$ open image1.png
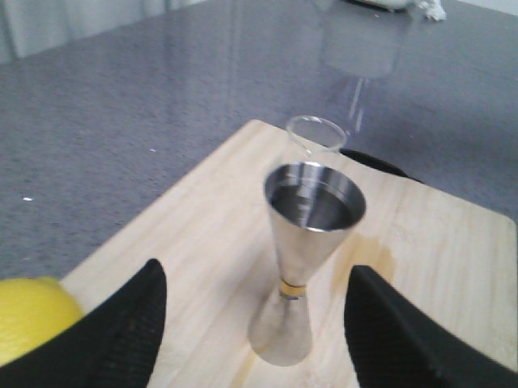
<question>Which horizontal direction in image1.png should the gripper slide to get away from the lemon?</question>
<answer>Right.</answer>
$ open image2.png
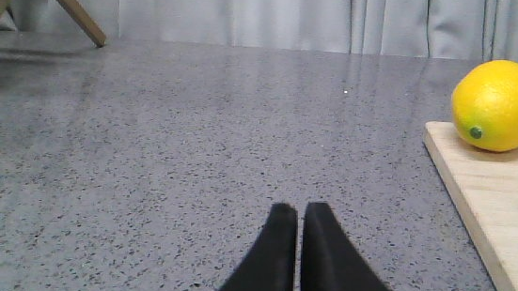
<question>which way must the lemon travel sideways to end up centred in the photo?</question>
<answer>Left.</answer>
